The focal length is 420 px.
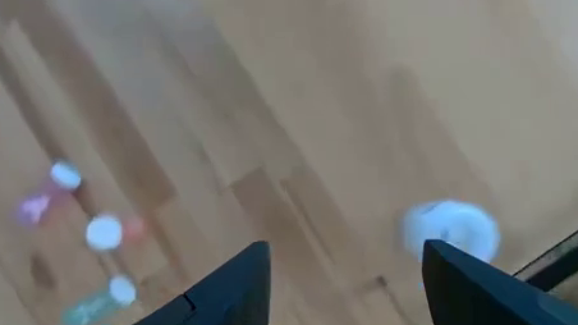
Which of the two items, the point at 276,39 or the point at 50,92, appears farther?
the point at 50,92

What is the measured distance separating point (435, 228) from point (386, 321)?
0.24 metres

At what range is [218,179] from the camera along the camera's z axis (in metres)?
0.40

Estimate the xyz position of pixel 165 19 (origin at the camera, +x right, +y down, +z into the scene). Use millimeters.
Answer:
(-118, -137, 413)

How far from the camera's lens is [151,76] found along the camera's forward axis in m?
0.41

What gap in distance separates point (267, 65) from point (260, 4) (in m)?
0.04

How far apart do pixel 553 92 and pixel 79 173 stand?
0.40 meters

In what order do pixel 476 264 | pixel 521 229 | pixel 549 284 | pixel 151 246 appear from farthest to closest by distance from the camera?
pixel 151 246 → pixel 521 229 → pixel 549 284 → pixel 476 264

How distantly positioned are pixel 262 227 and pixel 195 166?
0.09 metres

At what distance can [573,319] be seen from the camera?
0.06 metres

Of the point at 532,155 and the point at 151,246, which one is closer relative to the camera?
the point at 532,155

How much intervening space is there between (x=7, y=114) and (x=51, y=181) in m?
0.08

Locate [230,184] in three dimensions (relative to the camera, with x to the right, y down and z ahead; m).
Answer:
(-0.055, 0.022, 0.399)

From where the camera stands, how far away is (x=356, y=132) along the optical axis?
0.25m

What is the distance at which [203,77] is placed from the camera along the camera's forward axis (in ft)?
1.34

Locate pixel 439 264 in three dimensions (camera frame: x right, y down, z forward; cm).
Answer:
(3.5, 2.3, 9.2)

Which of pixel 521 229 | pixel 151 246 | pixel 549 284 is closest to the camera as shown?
pixel 549 284

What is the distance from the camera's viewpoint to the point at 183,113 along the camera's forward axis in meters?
0.41

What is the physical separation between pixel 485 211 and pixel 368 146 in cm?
8.0

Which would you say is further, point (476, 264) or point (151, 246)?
point (151, 246)

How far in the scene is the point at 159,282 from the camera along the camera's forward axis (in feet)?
1.30

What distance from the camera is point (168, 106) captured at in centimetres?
40.7

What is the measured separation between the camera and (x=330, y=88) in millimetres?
249
